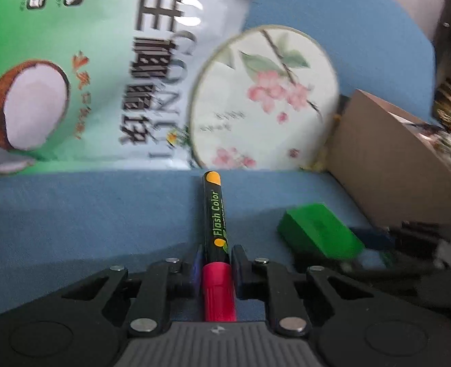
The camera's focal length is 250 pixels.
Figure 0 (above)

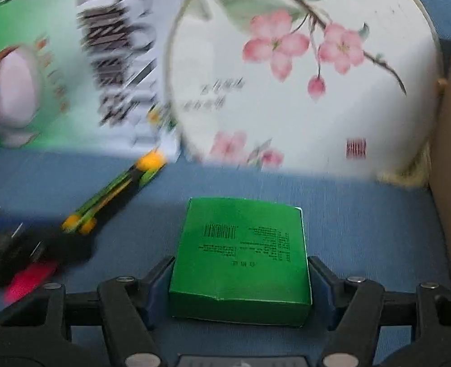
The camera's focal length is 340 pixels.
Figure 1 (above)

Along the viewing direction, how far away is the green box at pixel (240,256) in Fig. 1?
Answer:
13.4 cm
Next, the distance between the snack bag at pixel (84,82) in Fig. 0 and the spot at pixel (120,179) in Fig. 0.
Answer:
8.9 cm
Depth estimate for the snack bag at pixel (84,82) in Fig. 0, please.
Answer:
16.3 cm
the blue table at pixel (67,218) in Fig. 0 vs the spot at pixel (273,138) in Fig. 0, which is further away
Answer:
the spot at pixel (273,138) in Fig. 0
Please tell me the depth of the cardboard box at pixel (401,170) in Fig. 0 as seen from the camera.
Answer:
22.7 cm
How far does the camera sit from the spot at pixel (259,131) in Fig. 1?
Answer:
24.4 cm
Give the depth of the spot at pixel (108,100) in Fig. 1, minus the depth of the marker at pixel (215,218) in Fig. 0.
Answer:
9.6 cm
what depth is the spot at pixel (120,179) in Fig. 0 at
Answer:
20.4 cm
